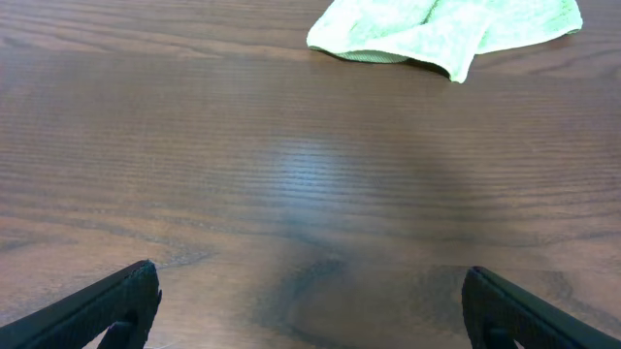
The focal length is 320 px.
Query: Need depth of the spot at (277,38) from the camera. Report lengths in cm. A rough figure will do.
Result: I'd say 30 centimetres.
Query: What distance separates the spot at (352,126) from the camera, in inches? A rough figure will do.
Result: Its depth is about 10 inches.
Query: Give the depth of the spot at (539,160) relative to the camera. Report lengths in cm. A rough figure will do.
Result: It's roughly 23 centimetres from the lens.
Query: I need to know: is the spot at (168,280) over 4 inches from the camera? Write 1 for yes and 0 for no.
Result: 1
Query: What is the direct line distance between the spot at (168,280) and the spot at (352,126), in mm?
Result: Straight line: 166 millimetres.
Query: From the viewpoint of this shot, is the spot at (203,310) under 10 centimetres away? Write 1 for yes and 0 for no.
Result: 0
